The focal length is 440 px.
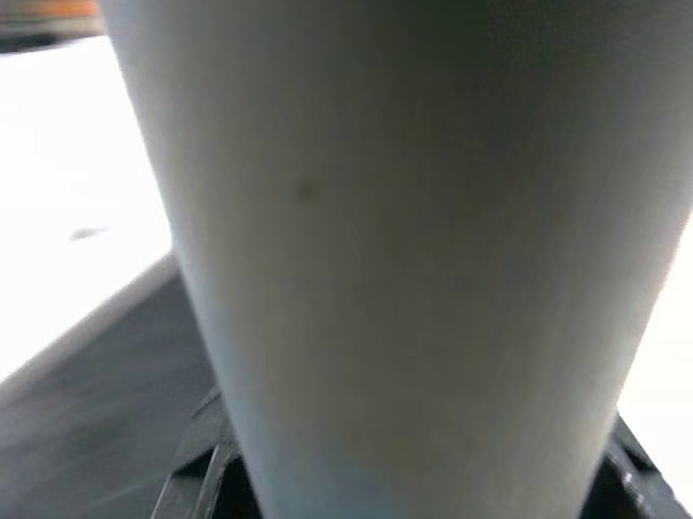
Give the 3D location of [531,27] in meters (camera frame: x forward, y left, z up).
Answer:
(0.035, -0.015, 0.018)

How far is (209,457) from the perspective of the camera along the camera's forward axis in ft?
0.213

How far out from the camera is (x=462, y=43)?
3.6cm

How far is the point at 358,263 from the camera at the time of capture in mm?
44

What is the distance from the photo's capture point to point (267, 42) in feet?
0.124

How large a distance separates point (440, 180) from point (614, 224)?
1.9 cm

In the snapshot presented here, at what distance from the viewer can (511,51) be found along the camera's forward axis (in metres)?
0.036

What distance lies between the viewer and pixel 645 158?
42 millimetres

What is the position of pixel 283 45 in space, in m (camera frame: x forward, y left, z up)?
(0.037, 0.005, 0.018)

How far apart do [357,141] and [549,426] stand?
44 millimetres

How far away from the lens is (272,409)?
5.8cm

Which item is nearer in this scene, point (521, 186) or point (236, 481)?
point (521, 186)

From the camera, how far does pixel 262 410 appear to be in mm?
59

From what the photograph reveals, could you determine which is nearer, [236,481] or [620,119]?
[620,119]

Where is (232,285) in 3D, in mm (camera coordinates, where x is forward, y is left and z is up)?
(51, 13, -4)

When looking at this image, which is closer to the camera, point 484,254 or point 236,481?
point 484,254

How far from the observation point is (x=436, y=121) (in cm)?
3.9

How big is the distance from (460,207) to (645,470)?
5.3 centimetres

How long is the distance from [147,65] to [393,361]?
0.040 metres

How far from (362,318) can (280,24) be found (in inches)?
1.15

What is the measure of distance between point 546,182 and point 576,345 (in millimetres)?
21
